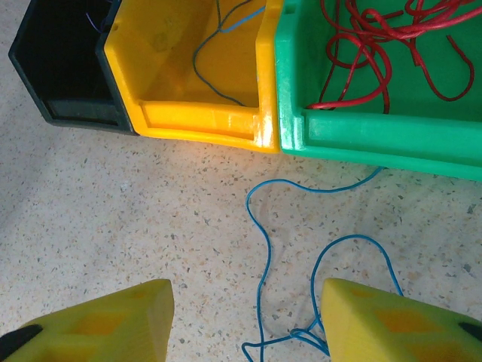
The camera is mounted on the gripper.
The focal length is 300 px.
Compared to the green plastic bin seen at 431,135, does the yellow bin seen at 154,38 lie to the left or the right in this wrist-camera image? left
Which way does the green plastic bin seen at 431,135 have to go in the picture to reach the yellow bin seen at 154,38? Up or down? up
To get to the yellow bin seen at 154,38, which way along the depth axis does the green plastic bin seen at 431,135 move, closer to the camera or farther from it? farther
